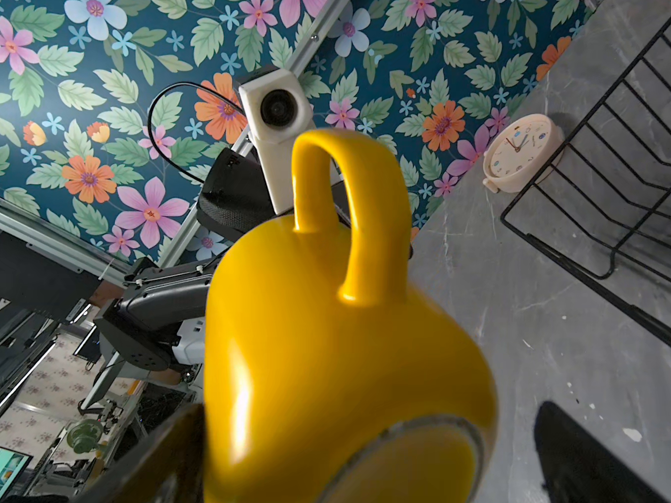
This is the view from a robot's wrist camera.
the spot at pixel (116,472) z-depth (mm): 73
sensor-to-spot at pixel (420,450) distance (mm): 77
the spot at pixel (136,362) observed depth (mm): 438
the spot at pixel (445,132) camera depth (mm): 705
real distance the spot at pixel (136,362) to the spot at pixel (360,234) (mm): 451
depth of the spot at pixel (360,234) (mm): 80
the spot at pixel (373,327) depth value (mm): 80
